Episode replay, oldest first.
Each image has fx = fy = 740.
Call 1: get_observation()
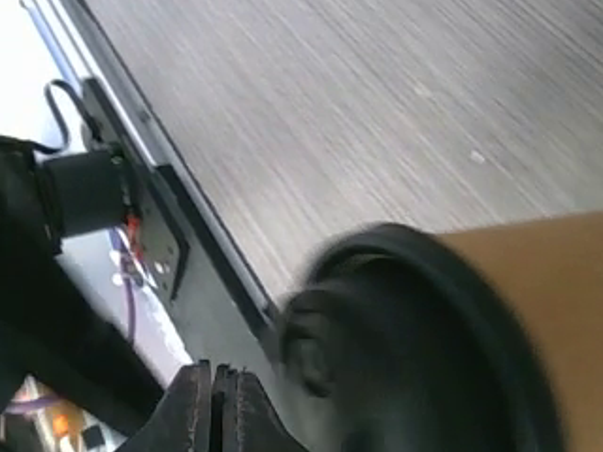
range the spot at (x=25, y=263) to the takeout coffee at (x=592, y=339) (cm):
11
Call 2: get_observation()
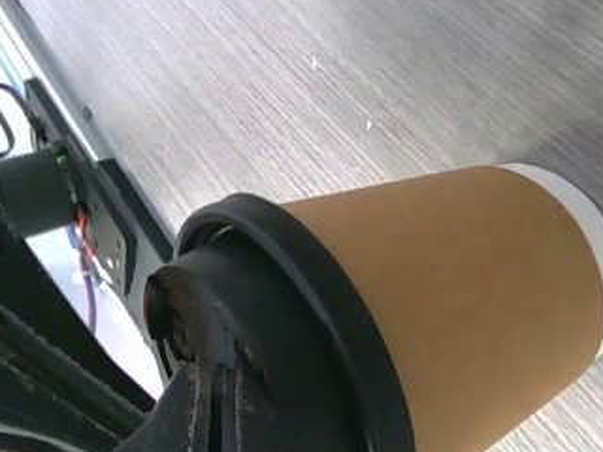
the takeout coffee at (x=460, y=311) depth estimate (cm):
16
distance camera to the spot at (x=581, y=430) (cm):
22
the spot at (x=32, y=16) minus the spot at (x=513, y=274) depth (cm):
39
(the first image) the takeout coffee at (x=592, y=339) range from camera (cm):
16
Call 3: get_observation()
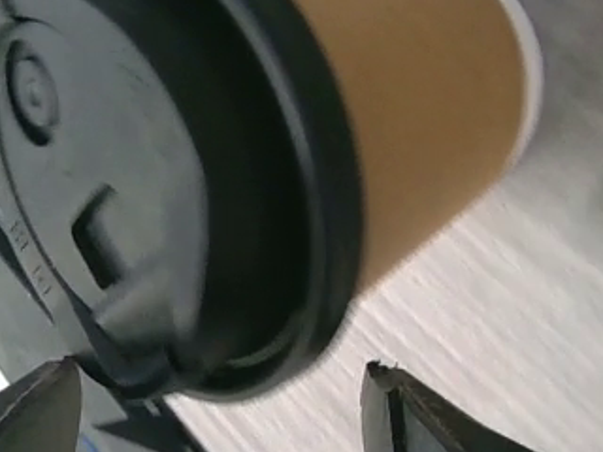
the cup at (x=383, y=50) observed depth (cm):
13
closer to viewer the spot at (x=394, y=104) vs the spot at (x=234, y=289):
spot at (x=234, y=289)
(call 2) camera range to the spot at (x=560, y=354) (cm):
18
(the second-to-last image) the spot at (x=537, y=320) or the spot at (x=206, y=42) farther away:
spot at (x=206, y=42)
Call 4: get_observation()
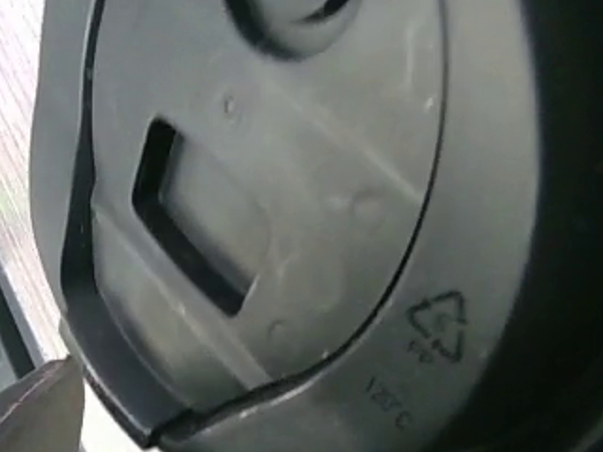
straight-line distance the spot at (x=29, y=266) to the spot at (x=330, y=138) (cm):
31
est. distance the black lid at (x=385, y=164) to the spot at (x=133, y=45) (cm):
4
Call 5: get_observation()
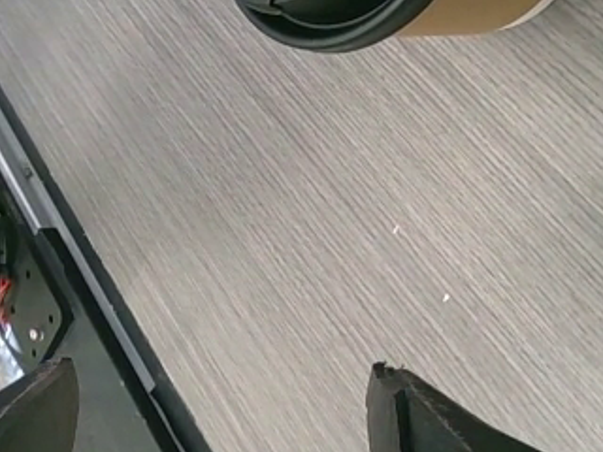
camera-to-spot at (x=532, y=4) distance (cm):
25
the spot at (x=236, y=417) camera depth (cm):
38
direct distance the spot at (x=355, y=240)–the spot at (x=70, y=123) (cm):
24
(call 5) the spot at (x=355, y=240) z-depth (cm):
32
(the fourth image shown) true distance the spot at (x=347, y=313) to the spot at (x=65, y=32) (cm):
5
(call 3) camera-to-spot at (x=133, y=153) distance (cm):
11
